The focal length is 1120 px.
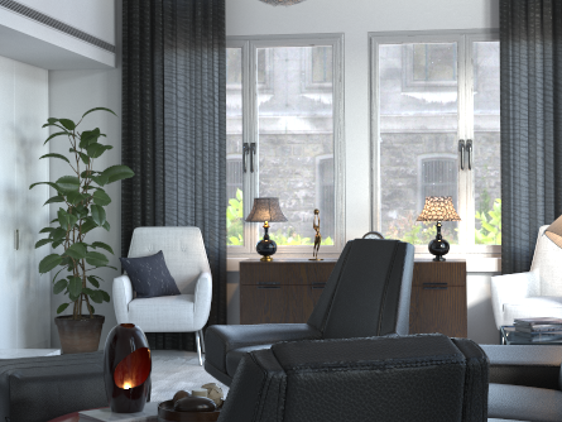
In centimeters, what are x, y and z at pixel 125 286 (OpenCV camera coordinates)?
(-94, 45, 675)

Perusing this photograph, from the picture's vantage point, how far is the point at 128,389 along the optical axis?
11.6ft

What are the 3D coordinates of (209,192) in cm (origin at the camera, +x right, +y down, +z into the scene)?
(-47, -12, 735)

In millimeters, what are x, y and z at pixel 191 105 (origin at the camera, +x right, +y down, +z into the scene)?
(-589, -693, 7346)

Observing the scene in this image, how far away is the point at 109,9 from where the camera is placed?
24.2ft

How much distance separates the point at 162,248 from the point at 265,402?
5.74m

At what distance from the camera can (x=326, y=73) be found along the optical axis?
739cm

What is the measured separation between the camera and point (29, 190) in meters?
7.29

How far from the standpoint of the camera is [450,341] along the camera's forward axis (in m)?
1.66

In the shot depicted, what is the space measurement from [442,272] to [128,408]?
3551mm

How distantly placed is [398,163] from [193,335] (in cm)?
175

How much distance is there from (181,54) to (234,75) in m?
0.38

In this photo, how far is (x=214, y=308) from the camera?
7.38 metres

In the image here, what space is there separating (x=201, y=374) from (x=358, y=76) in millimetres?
2267

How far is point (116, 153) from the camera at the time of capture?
7577 mm

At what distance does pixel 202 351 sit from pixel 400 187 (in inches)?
66.0

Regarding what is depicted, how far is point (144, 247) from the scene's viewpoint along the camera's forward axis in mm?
7228

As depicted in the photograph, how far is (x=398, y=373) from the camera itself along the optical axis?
1579mm
